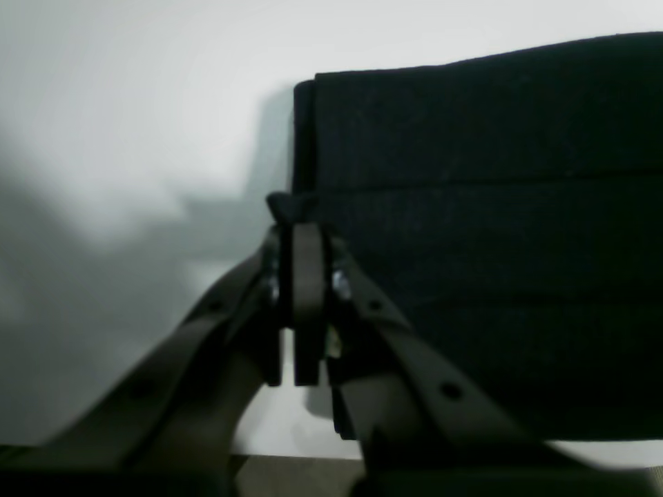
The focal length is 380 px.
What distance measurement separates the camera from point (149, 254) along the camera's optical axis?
0.677ft

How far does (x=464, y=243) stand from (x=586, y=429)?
96 millimetres

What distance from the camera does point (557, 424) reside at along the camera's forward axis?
0.557 feet

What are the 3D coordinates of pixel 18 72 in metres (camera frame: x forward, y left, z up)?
(0.210, 0.190, 0.107)

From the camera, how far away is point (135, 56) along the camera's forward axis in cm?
19.8

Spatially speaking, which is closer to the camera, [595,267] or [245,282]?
[245,282]

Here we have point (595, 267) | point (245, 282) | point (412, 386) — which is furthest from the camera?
point (595, 267)

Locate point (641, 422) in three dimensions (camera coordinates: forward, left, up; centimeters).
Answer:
(17.4, -13.5, -7.6)

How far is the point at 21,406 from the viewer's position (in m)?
0.232

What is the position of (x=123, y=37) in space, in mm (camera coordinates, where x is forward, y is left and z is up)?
(198, 115, 117)

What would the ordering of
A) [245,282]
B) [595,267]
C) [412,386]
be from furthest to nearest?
1. [595,267]
2. [245,282]
3. [412,386]

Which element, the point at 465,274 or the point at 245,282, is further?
the point at 465,274

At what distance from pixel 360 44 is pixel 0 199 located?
0.770 feet

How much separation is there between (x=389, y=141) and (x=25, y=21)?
0.757 ft

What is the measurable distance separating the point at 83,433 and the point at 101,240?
190 mm

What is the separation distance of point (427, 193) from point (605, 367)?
10.5 centimetres

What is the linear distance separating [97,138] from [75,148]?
1.6cm

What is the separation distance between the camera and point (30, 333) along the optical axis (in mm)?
223

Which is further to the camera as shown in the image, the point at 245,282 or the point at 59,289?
the point at 59,289

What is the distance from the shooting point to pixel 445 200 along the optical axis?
16.8 cm

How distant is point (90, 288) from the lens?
214mm

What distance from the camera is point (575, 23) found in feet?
0.564

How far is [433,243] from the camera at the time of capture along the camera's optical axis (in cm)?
16.8
